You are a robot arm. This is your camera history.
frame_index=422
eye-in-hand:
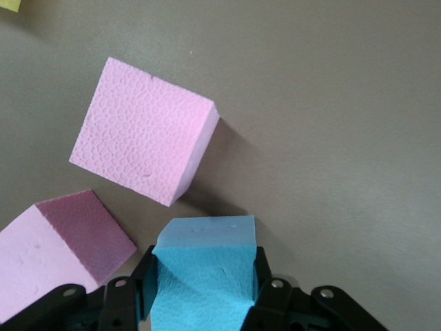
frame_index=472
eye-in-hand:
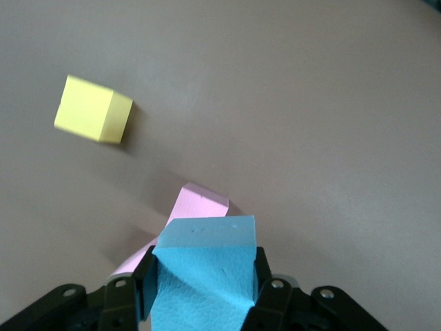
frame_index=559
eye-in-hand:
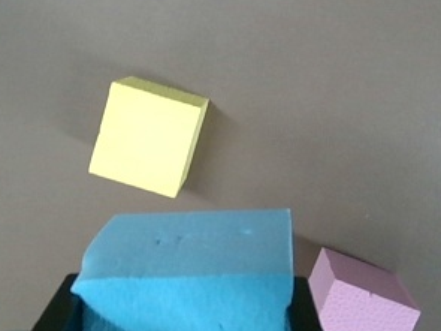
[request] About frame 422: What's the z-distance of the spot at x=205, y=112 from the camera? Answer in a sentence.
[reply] The distance from the camera to the spot at x=205, y=112 comes out to 137 millimeters.
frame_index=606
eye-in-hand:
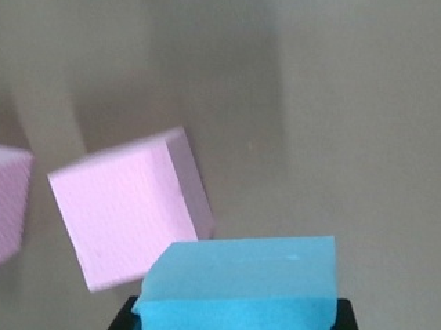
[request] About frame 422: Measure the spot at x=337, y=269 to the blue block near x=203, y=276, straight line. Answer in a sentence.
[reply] As the crow flies, the spot at x=337, y=269 to the blue block near x=203, y=276 is 119 millimeters.
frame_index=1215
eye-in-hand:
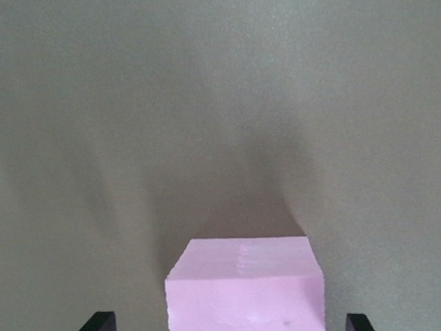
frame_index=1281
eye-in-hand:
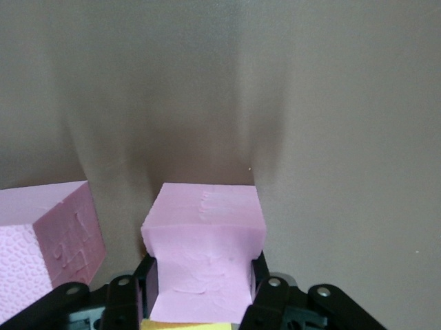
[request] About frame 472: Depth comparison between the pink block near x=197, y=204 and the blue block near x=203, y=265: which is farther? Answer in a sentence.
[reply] For the pink block near x=197, y=204 versus the blue block near x=203, y=265, the deeper object is the pink block.
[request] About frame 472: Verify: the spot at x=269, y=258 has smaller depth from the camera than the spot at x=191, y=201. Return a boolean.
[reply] false
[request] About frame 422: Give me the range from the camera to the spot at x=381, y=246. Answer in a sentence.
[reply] The spot at x=381, y=246 appears at a camera distance of 197 millimeters.
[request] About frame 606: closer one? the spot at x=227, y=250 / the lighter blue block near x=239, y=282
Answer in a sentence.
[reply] Between the lighter blue block near x=239, y=282 and the spot at x=227, y=250, the nearer to the camera turns out to be the lighter blue block near x=239, y=282.
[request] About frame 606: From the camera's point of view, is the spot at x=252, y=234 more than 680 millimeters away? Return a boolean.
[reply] false
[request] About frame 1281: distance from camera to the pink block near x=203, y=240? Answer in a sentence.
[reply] Measured from the camera, the pink block near x=203, y=240 is 136 millimeters away.
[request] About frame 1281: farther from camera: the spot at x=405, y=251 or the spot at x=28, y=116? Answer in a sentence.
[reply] Depth comparison of the spot at x=405, y=251 and the spot at x=28, y=116: the farther is the spot at x=405, y=251.
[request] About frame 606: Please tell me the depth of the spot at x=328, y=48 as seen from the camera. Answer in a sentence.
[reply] The spot at x=328, y=48 sits 305 millimeters from the camera.
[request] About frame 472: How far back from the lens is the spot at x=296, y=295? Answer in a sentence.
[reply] The spot at x=296, y=295 lies at roughly 111 millimeters from the camera.
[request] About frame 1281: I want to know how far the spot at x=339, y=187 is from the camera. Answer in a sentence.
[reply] From the lens, the spot at x=339, y=187 is about 190 millimeters away.
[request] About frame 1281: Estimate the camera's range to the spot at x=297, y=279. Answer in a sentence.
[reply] As far as I can tell, the spot at x=297, y=279 is 211 millimeters from the camera.
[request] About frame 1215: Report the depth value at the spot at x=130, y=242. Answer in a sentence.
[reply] The image puts the spot at x=130, y=242 at a depth of 216 millimeters.
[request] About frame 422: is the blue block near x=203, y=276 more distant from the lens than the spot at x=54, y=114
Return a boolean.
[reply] false
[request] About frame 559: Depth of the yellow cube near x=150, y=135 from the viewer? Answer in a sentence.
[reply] The camera is separated from the yellow cube near x=150, y=135 by 377 millimeters.
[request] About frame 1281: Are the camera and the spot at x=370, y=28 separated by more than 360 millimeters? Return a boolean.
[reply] false
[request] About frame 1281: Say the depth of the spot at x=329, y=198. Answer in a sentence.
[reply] The spot at x=329, y=198 lies at roughly 192 millimeters from the camera.
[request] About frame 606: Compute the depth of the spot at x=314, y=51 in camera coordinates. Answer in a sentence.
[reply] In camera coordinates, the spot at x=314, y=51 has a depth of 306 millimeters.
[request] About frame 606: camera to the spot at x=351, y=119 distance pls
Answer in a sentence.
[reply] The image puts the spot at x=351, y=119 at a depth of 310 millimeters.
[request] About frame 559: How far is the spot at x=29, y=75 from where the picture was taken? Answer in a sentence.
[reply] Measured from the camera, the spot at x=29, y=75 is 434 millimeters away.
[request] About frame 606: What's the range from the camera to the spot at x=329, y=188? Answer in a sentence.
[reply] Relative to the camera, the spot at x=329, y=188 sits at a depth of 318 millimeters.
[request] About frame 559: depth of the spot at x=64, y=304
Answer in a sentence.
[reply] From where the picture was taken, the spot at x=64, y=304 is about 144 millimeters away.
